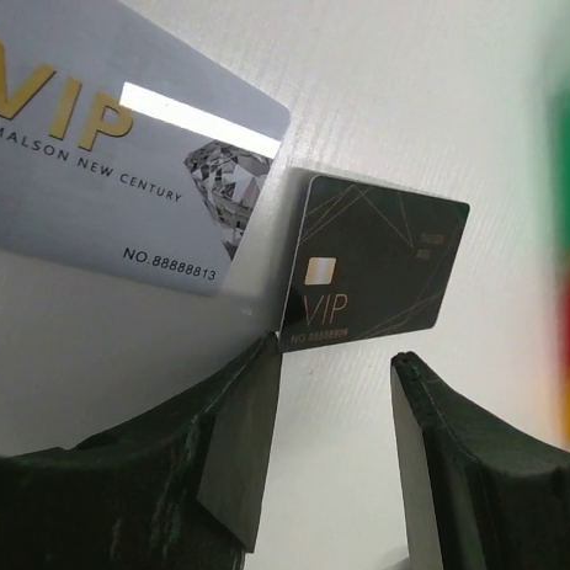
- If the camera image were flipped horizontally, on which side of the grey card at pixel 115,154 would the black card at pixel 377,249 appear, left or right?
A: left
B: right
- A
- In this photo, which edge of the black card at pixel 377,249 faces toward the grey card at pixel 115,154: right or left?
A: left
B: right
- A
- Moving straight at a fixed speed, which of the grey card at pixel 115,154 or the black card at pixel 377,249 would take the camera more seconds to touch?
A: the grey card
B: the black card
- B
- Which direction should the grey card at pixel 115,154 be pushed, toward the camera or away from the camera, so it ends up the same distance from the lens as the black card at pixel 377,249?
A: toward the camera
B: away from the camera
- B
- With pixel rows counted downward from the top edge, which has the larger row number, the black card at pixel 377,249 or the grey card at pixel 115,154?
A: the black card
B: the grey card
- A
